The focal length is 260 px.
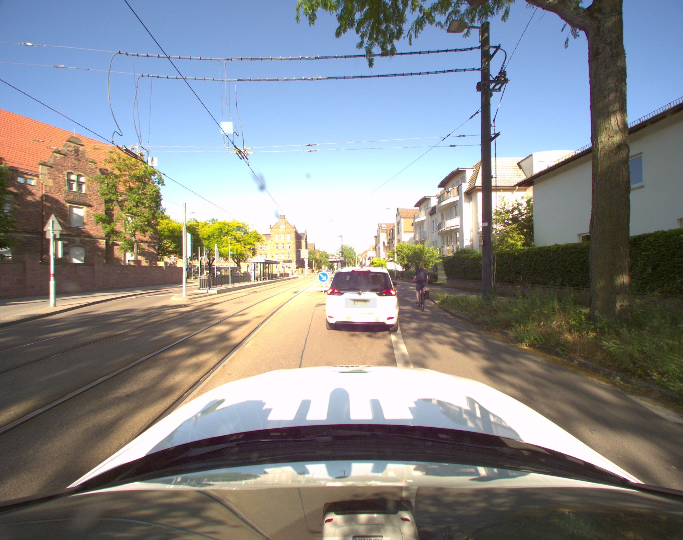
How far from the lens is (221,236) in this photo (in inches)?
2125

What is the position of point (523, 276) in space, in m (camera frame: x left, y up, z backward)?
(-7.78, -0.36, -11.21)

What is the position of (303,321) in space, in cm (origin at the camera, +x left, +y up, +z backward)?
(129, -156, -768)

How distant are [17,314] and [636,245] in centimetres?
2027

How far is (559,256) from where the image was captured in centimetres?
934

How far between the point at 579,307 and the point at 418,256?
2368 cm

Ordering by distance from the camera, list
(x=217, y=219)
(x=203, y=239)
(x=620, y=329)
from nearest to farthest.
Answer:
(x=620, y=329) < (x=203, y=239) < (x=217, y=219)

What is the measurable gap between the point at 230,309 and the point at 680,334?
11.5 metres

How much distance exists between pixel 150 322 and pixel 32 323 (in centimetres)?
397

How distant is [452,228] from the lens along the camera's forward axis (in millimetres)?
26520

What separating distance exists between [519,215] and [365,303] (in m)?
19.1

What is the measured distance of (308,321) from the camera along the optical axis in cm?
765

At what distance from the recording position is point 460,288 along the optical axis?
55.6 ft

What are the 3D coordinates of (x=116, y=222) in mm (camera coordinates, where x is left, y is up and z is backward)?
(28172, 5587, -31302)

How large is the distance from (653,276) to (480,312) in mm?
4144

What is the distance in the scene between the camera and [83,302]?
12.9 meters

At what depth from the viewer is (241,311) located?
9835mm

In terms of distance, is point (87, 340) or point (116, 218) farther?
point (116, 218)

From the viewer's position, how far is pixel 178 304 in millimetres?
12635

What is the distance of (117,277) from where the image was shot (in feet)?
74.1

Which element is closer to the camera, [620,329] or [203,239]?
[620,329]

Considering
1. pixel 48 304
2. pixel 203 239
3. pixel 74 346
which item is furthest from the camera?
pixel 203 239

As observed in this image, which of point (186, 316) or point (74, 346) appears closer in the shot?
point (74, 346)
